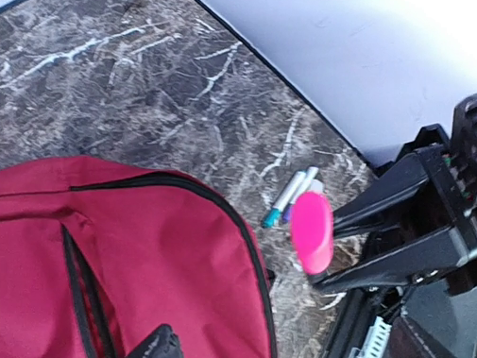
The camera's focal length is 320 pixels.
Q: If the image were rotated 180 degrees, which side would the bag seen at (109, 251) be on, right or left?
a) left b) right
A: b)
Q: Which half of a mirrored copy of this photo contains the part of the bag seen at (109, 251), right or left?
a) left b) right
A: b)
